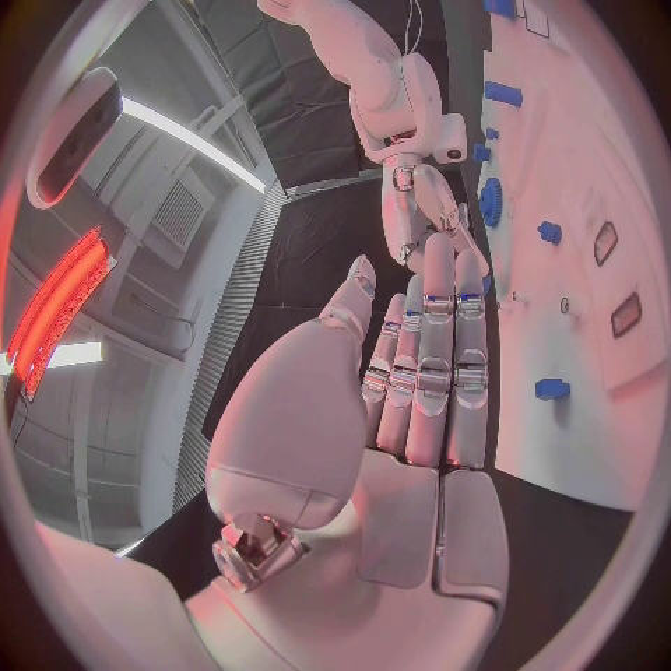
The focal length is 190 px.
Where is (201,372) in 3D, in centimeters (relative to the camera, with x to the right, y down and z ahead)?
(-119.9, 24.7, 141.5)

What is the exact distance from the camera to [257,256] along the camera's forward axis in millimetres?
1466

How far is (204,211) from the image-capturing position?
178.5cm

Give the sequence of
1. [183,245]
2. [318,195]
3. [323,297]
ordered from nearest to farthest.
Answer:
1. [323,297]
2. [318,195]
3. [183,245]

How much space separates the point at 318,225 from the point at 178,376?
180.4cm

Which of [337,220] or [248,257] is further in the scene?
[248,257]

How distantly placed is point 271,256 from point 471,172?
4.116 feet

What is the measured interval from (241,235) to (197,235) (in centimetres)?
67.2

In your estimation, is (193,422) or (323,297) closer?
(323,297)

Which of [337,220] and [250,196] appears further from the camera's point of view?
[250,196]

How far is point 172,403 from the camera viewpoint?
56.99 inches

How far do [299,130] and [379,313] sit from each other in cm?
105.2

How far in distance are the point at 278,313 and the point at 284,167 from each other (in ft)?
2.852

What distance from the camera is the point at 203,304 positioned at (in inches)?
66.33

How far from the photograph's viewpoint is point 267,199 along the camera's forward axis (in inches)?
67.43

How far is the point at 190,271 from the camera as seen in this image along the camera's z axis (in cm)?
173.5

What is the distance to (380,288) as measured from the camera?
2.706 ft

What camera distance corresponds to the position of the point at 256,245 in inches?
60.16

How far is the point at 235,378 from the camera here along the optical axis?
42.70 inches

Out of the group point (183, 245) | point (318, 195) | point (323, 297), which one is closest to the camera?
point (323, 297)

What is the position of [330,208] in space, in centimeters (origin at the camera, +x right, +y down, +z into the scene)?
(-5.2, -66.4, 112.8)

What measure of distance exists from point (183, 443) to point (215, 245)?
1.719 meters

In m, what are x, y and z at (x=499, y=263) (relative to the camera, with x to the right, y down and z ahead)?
(0.227, -0.084, 0.205)
